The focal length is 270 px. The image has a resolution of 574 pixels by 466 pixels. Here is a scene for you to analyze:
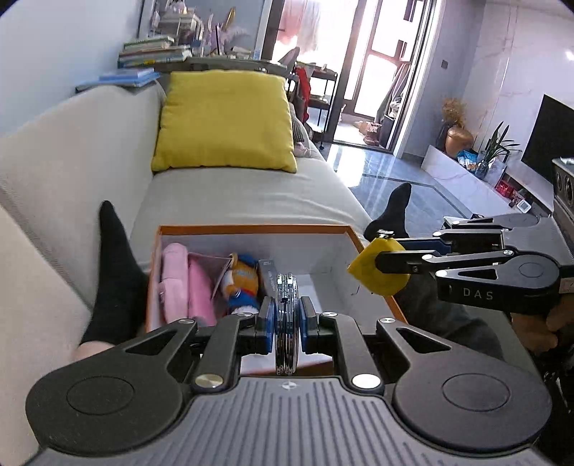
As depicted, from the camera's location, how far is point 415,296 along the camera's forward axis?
430mm

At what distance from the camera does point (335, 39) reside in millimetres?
2092

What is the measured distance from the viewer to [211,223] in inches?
21.78

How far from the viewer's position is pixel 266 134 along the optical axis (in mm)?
768

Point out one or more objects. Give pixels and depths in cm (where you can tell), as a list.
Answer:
- blue-and-orange toy (244, 280): 35.6 cm
- orange box (250, 227): 37.3 cm
- round clear disc case (286, 315)
- yellow cushion (225, 121): 74.6 cm
- beige sofa (233, 193): 64.9 cm

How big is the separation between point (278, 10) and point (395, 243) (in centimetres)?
228.9

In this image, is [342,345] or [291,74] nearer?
[342,345]

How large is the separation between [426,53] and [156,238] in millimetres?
3120

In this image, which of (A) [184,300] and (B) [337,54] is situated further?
(B) [337,54]

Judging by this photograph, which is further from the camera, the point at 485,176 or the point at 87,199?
the point at 485,176

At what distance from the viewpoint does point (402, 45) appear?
108.27 inches

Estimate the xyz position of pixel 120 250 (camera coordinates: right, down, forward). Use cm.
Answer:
(-27.0, 1.6, 38.1)

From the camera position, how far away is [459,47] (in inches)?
75.36

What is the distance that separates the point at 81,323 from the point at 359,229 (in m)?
0.614

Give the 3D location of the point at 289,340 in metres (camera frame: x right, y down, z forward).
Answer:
(0.001, 0.047, 0.124)

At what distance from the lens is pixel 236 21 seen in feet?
4.999

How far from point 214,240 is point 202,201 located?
27.6cm

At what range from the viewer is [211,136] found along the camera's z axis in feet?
2.367
